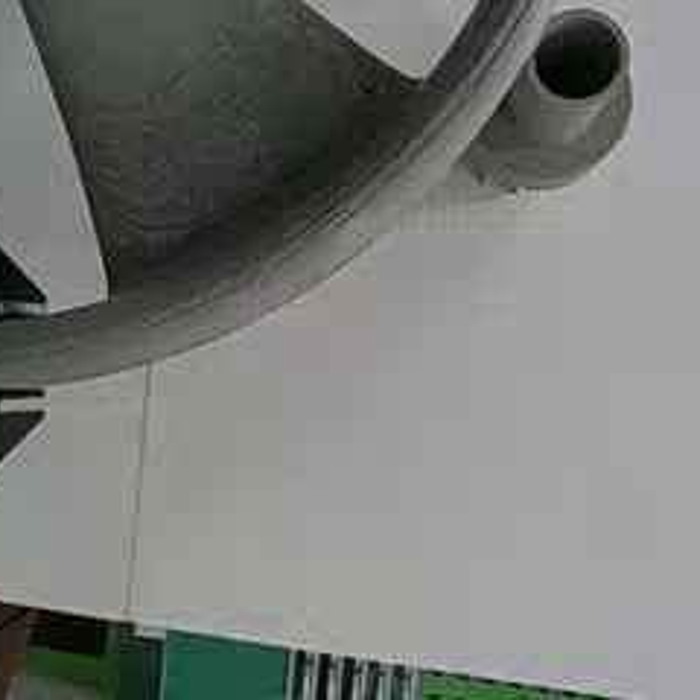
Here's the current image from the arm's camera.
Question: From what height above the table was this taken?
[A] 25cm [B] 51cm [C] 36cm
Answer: C

